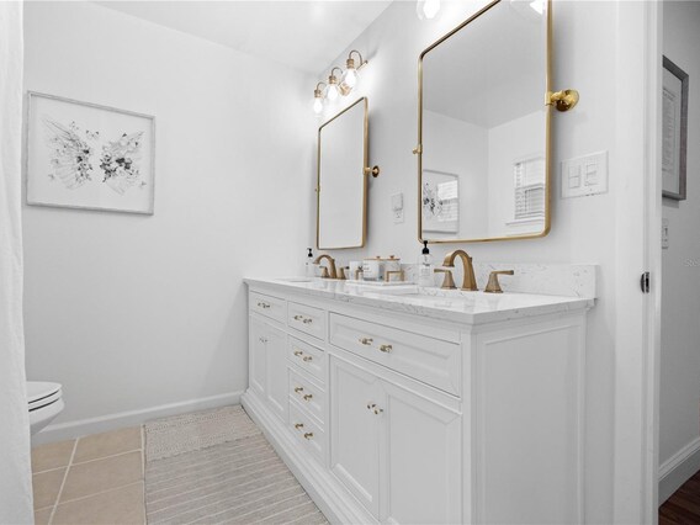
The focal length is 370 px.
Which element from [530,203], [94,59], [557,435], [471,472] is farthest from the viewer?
[94,59]

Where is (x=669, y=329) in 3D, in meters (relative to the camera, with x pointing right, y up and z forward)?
(1.32, -0.28, 1.59)

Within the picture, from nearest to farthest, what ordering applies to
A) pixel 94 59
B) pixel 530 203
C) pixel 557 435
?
1. pixel 557 435
2. pixel 530 203
3. pixel 94 59

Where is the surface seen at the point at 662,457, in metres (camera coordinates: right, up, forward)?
(1.27, -0.80, 1.57)

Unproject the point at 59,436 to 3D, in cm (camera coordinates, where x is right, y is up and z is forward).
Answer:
(-158, -94, 194)

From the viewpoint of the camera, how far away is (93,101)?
6.62ft

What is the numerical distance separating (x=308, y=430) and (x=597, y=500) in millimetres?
1053

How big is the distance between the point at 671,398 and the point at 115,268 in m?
2.79

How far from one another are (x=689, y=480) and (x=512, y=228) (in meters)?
1.39

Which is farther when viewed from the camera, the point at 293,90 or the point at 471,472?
the point at 293,90

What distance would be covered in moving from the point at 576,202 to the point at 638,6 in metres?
0.59

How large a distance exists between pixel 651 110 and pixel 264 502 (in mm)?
1932

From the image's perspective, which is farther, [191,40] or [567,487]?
[191,40]

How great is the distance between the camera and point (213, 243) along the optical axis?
2376 millimetres

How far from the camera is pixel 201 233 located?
2.34 m

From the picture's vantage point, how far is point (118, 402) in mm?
2096

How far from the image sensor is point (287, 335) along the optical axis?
1.84 m

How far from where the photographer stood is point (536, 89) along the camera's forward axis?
1350 mm

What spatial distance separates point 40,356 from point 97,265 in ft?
1.80

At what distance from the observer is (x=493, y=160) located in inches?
59.8

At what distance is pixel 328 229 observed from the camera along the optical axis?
2566 mm

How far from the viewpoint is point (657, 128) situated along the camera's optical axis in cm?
115

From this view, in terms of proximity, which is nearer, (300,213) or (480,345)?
(480,345)
